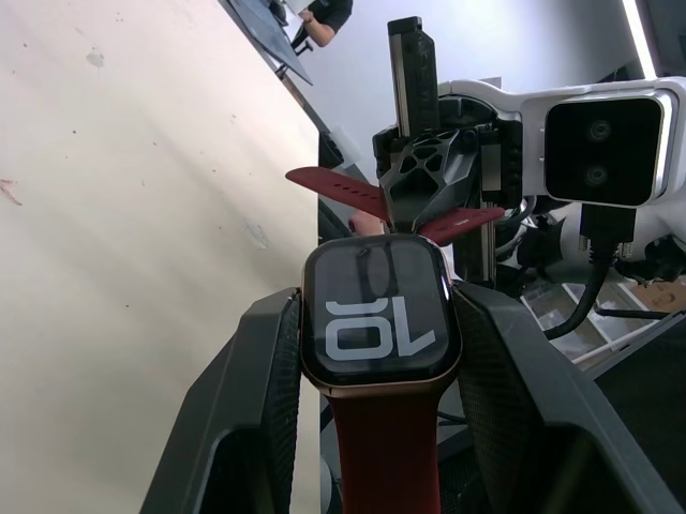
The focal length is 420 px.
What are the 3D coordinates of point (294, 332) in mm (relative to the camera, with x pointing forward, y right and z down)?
(89, -10, 16)

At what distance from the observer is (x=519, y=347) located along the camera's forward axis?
67mm

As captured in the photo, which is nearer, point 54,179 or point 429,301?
point 429,301

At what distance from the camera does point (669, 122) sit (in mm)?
141

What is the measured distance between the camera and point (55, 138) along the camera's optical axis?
7.67 inches

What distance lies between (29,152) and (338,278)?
16.4cm

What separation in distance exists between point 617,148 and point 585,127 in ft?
0.044

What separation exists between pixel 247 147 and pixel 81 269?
0.231 metres

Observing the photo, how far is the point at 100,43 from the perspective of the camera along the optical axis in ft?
0.883

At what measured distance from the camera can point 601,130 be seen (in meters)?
0.152

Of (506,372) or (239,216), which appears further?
(239,216)

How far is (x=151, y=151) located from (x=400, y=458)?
0.233 metres

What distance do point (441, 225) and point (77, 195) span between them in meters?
0.162

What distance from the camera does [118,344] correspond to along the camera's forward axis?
0.537 feet

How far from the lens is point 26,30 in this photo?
0.219m

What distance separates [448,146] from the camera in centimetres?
15.0

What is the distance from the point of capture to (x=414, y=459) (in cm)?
9.0

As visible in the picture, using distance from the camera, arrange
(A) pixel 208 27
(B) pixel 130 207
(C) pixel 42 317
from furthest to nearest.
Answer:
(A) pixel 208 27
(B) pixel 130 207
(C) pixel 42 317

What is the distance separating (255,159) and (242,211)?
90 mm

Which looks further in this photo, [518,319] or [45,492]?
[45,492]

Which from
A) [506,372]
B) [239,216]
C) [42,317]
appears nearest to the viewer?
[506,372]

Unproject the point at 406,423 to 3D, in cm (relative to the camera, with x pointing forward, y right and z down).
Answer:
(8.9, 1.4, 3.5)

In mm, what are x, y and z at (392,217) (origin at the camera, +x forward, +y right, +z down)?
(126, 15, -12)
